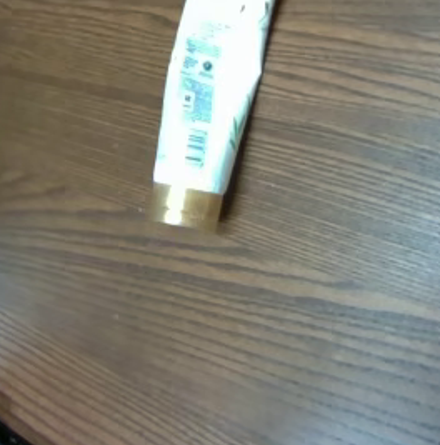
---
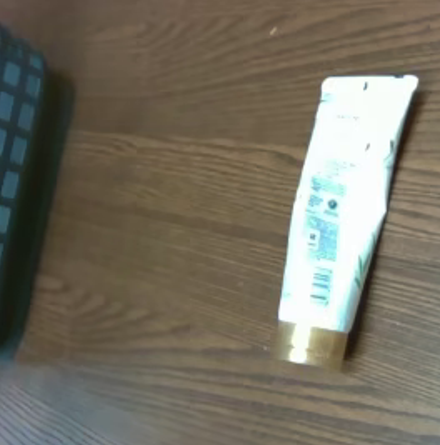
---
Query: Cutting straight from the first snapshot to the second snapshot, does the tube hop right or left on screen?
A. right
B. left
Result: A. right
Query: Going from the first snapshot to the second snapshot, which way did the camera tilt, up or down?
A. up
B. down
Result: A. up
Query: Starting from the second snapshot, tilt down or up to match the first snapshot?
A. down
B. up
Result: A. down
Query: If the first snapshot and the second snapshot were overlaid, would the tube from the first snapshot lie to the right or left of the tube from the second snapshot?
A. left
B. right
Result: A. left
